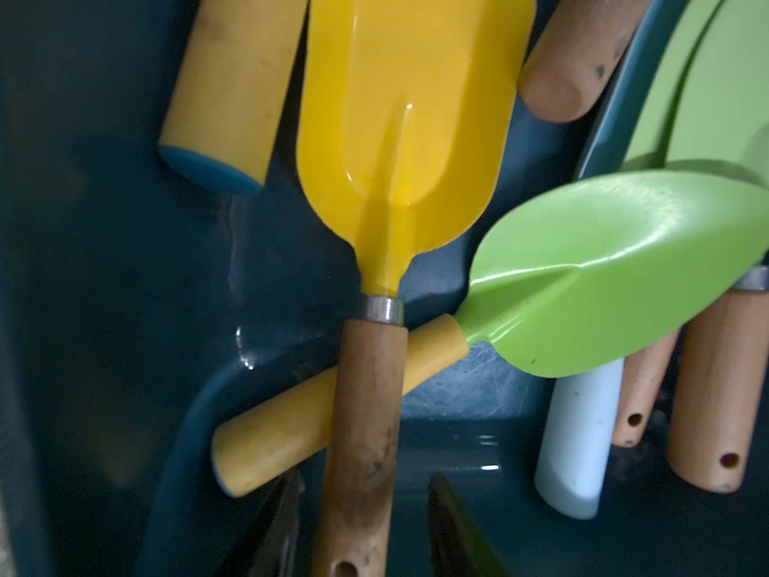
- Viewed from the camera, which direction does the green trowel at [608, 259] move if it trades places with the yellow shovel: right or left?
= left
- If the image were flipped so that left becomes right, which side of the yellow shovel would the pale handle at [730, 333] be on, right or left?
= left
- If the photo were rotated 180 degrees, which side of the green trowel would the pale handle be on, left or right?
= left
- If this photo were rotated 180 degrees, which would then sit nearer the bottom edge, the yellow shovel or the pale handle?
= the yellow shovel
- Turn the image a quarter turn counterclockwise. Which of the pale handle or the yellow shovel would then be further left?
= the yellow shovel
